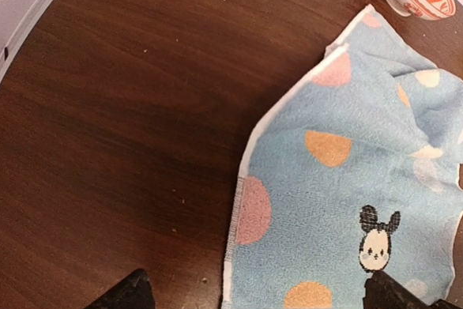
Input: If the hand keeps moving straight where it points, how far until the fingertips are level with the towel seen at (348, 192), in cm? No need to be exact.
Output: about 11 cm
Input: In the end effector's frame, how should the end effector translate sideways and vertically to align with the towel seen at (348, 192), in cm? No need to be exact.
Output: right by 7 cm, down by 3 cm
